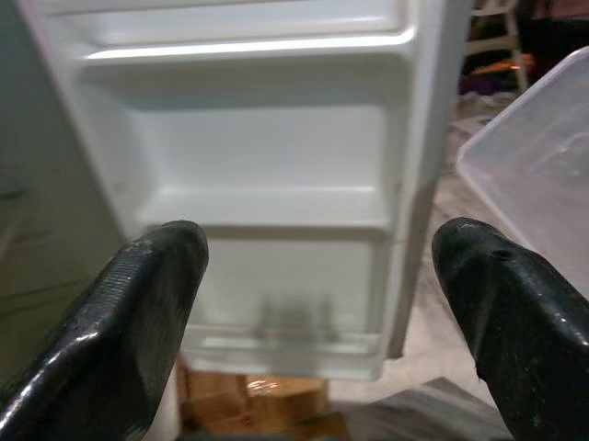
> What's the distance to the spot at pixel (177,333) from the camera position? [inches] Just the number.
3.4
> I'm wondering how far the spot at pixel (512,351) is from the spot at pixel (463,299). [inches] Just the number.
0.7
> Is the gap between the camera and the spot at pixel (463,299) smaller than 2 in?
No
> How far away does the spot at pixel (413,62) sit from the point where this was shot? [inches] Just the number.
13.0
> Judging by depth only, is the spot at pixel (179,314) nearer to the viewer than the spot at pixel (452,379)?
Yes
